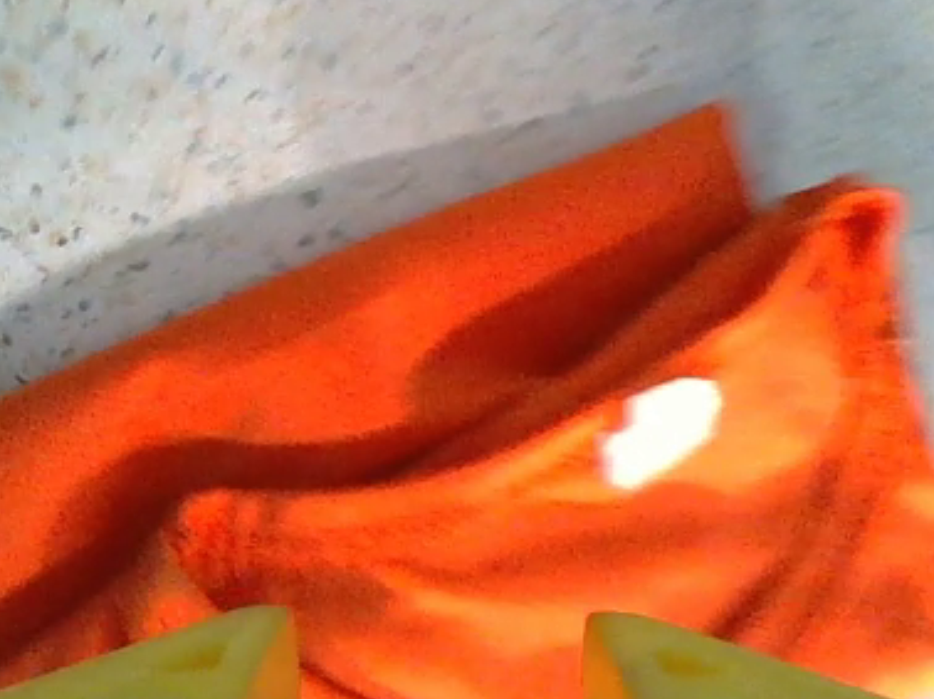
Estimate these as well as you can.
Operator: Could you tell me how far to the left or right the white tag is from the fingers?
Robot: 4.1 cm right, approximately.
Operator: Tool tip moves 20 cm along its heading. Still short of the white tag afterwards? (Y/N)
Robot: N
